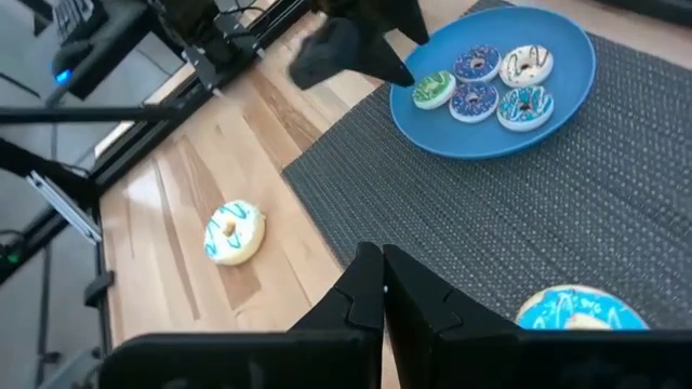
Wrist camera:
To look directly at the blue-iced donut near (477, 66), should a person sharing the camera's viewpoint turn right or left? -> right
The blue-iced donut near (477, 66) gets reached by a sideways scan starting at the image centre if the scan goes which way, left or right? -> right
